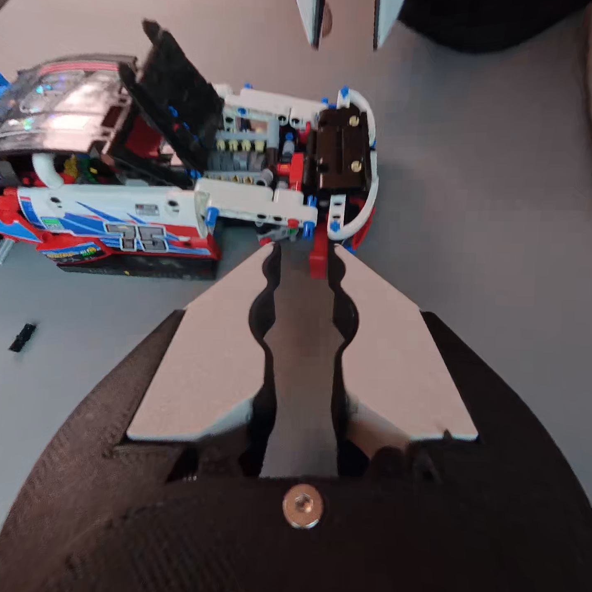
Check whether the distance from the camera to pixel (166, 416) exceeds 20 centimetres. no
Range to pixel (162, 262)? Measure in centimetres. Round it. It's roughly 19 centimetres from the lens.
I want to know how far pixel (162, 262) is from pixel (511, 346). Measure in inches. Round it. Around 8 inches, point to point.
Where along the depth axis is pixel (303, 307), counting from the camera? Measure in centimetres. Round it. About 18 centimetres from the camera.
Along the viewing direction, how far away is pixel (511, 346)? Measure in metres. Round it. Approximately 0.16 metres.
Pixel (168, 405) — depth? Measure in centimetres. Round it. Approximately 7 centimetres.
